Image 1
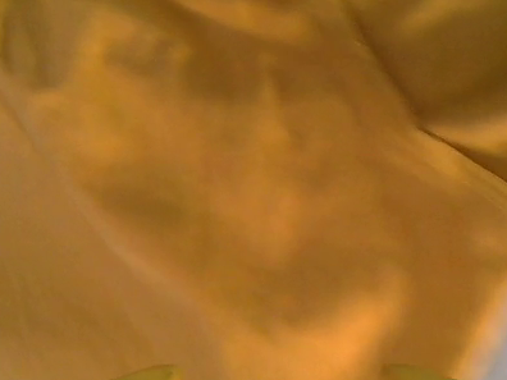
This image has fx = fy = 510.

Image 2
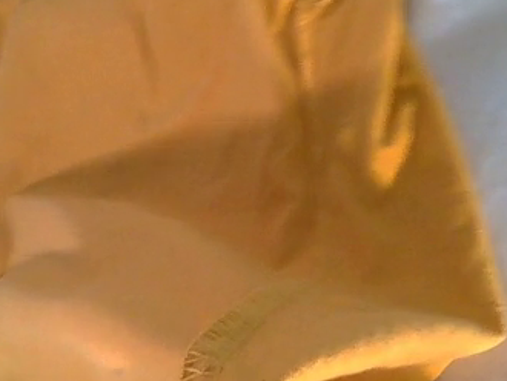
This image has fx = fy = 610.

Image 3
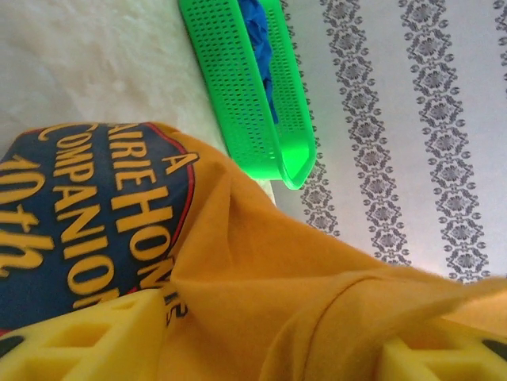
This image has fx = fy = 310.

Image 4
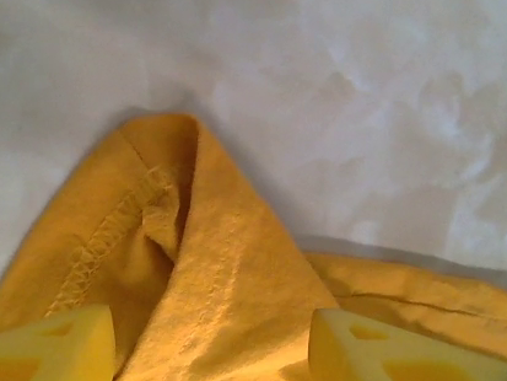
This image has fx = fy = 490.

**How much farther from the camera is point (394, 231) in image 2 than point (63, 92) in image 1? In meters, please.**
0.120

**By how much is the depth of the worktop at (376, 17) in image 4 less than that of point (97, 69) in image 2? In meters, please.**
0.284

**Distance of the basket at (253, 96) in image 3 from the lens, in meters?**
0.443

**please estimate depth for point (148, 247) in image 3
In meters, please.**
0.165

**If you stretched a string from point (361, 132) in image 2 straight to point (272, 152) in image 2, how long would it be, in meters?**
0.058

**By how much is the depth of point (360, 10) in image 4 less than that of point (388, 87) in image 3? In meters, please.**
0.450

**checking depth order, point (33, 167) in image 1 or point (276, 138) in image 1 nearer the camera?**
point (276, 138) in image 1

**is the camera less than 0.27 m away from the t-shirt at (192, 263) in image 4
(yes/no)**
Yes

